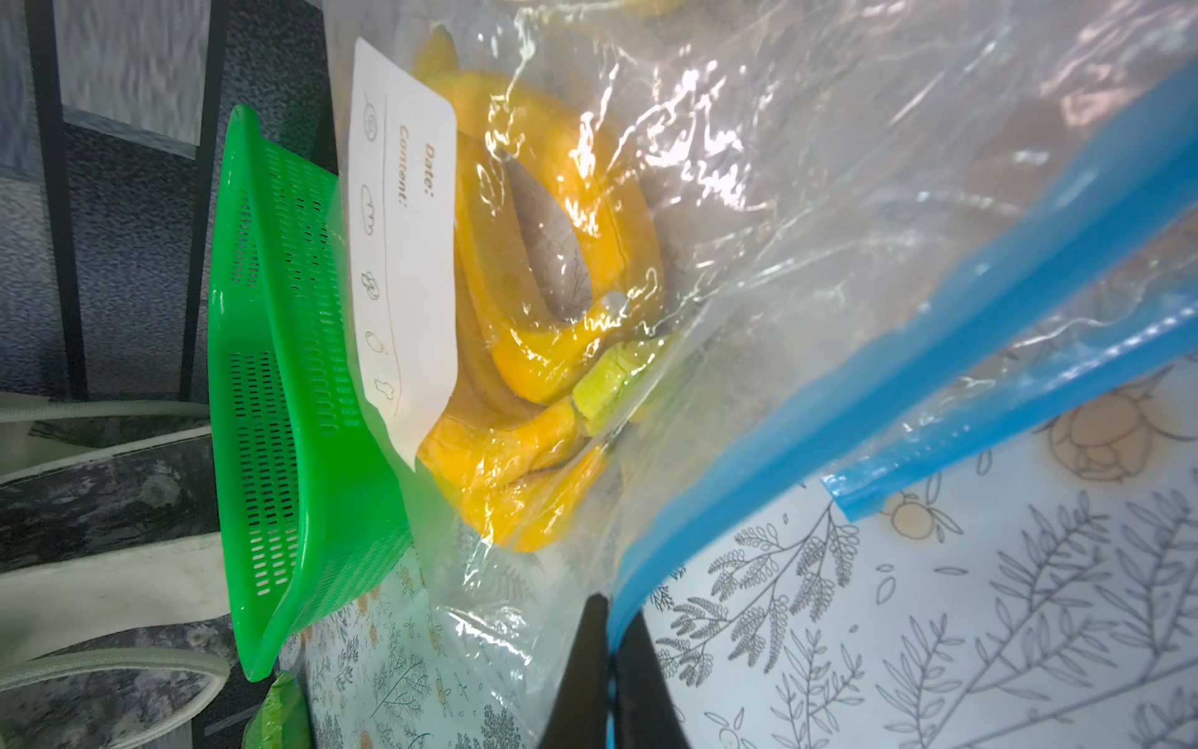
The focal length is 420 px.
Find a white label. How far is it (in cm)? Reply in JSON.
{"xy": [401, 120], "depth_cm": 14.2}
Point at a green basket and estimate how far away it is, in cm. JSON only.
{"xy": [314, 521], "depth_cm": 20.4}
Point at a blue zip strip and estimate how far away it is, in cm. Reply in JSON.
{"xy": [883, 479], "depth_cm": 12.6}
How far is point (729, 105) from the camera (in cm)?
12.2
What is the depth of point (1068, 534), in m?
0.102
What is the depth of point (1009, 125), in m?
0.095
